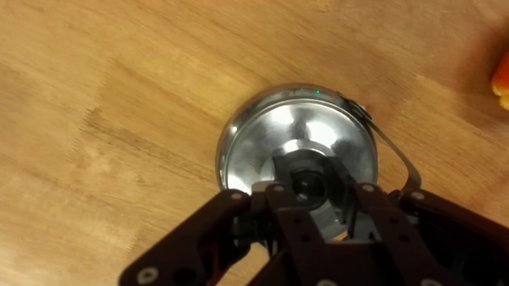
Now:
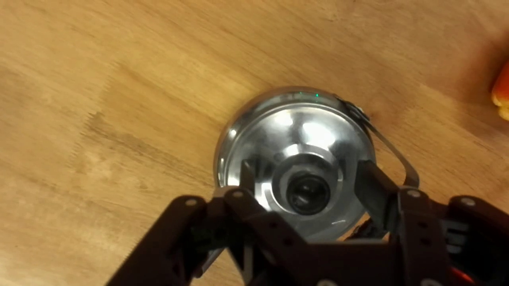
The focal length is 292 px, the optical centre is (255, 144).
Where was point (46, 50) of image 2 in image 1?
[44, 48]
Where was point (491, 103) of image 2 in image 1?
[491, 92]
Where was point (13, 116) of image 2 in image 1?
[15, 113]
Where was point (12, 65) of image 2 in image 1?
[13, 63]
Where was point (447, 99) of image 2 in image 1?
[446, 90]
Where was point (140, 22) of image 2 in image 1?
[134, 19]
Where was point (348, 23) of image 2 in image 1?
[341, 14]
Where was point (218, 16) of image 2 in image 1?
[210, 11]
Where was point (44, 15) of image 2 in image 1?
[42, 14]
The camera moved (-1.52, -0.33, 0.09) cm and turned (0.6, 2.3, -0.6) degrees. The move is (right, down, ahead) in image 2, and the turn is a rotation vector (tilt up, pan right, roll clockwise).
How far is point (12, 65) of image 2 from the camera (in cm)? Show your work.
In image 1: (13, 63)
Lens distortion: small
Without the rotation = (13, 63) rotated by (-0.6, -2.3, 0.6) degrees = (-6, 61)
Parallax in x = -6 − 12 = -18 px
Pixels from centre = -6 − 255 = -261 px
Depth = (focal length × move right − pixels from centre × move ahead) ÷ parallax = (292 × (-1.52) − (-261) × 0.09) ÷ (-18) = (-443.84 − (-23.49)) ÷ (-18) = -420.35 ÷ (-18) = 23.4 cm
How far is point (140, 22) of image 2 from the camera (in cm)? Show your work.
In image 1: (134, 19)
Lens distortion: small
Without the rotation = (134, 19) rotated by (-0.6, -2.3, 0.6) degrees = (122, 19)
Parallax in x = 122 − 140 = -18 px
Pixels from centre = 122 − 255 = -133 px
Depth = (focal length × move right − pixels from centre × move ahead) ÷ parallax = (292 × (-1.52) − (-133) × 0.09) ÷ (-18) = (-443.84 − (-11.97)) ÷ (-18) = -431.87 ÷ (-18) = 24.0 cm
